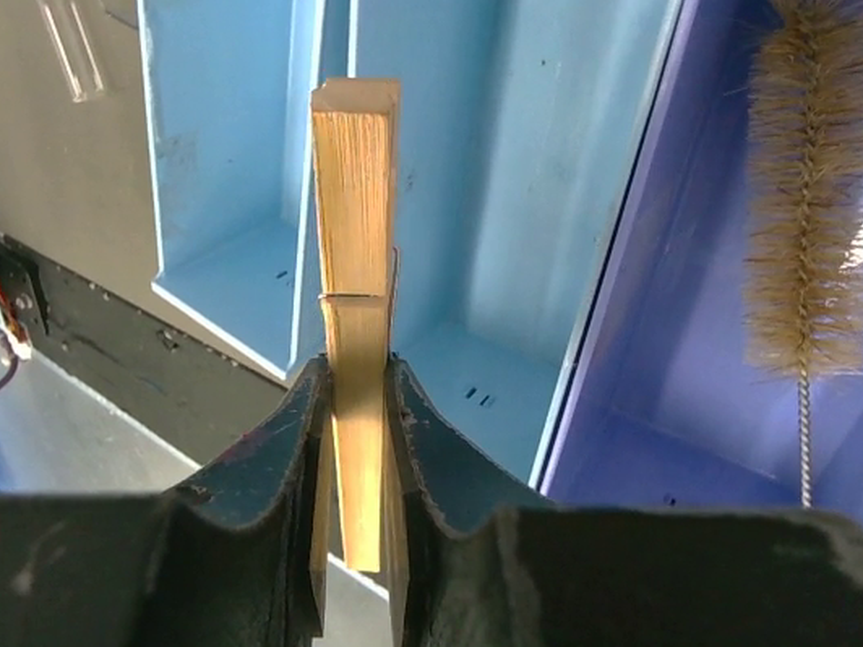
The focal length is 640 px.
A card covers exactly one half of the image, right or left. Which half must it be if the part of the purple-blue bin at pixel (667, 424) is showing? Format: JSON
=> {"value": "left"}
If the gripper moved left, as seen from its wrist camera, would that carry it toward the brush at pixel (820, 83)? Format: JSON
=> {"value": "no"}
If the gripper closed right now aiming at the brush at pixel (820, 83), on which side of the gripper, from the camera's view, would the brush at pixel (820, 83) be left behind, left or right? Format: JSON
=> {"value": "right"}
